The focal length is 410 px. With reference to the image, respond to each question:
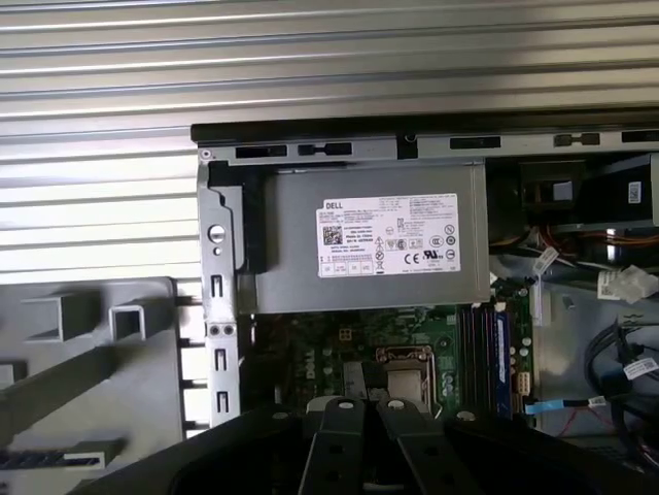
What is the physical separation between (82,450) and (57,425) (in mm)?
39

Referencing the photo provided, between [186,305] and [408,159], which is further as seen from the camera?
[186,305]

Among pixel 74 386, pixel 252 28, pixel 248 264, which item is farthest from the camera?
pixel 252 28

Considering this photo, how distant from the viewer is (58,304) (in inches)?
13.24

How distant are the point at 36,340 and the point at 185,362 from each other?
12.3 cm

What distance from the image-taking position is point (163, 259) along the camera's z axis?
37.8 centimetres

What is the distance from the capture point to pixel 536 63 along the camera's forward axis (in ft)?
1.215

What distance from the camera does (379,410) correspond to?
0.117 metres

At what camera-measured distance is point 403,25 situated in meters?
0.370

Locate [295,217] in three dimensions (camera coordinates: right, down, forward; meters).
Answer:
(-0.019, -0.019, 0.222)

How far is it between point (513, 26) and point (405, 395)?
350mm

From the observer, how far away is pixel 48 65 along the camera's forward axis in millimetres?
373

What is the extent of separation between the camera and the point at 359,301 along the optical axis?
22.4cm

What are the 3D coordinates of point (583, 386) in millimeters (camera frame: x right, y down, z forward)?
(242, 128, 385)

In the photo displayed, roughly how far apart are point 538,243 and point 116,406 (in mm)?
415

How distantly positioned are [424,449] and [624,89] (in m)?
0.421

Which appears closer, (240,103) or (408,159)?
(408,159)

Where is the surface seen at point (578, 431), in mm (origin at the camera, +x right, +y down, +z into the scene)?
(238, 172, 386)

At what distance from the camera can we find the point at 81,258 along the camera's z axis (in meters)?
0.378

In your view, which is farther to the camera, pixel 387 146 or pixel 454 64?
pixel 454 64

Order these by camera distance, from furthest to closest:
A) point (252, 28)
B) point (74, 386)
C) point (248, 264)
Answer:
point (252, 28) > point (74, 386) > point (248, 264)

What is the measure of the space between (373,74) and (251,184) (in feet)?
0.715

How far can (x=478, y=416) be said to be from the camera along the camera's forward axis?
4.43 inches
